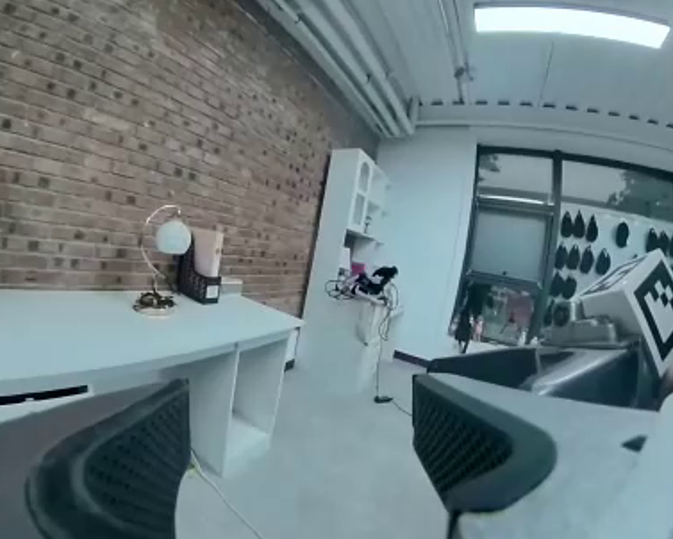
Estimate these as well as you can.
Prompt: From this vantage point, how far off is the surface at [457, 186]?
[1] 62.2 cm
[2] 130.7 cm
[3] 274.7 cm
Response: 3

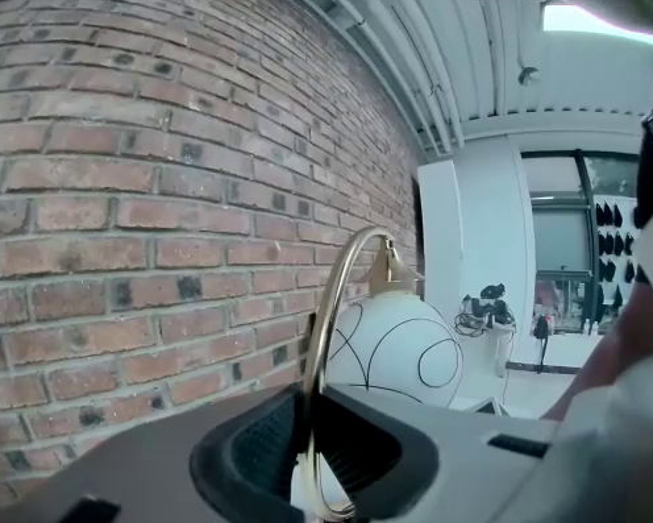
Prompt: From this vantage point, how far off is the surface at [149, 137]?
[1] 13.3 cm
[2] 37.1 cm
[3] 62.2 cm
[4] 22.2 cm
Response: 4

